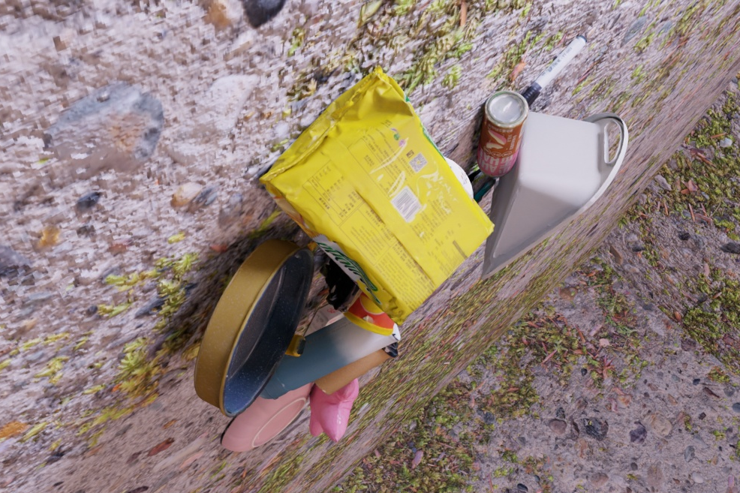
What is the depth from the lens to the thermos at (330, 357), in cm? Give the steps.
Edge pixels: (259, 395), (398, 328)
Physical size across the line of sight ≈ 21.8 cm
Size in pixels = √((398 − 259)² + (395 − 328)²) = 154 px
Focal length ≈ 690 px
Distance from the camera = focal length × physical size / size in pixels = 690 × 21.8 / 154 = 97.7 cm
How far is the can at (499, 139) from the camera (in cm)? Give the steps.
Edge pixels: (510, 91), (490, 176)
Physical size across the line of sight ≈ 12.3 cm
Size in pixels = √((510 − 490)² + (176 − 91)²) = 87 px
Distance from the camera = focal length × physical size / size in pixels = 690 × 12.3 / 87 = 97.6 cm
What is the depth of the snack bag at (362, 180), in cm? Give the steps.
Edge pixels: (312, 123), (455, 271)
Physical size across the line of sight ≈ 20.3 cm
Size in pixels = √((455 − 312)² + (271 − 123)²) = 206 px
Distance from the camera = focal length × physical size / size in pixels = 690 × 20.3 / 206 = 68.0 cm
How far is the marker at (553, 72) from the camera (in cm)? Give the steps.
Edge pixels: (583, 35), (526, 99)
Physical size across the line of sight ≈ 12.2 cm
Size in pixels = √((583 − 526)² + (99 − 35)²) = 86 px
Distance from the camera = focal length × physical size / size in pixels = 690 × 12.2 / 86 = 97.9 cm
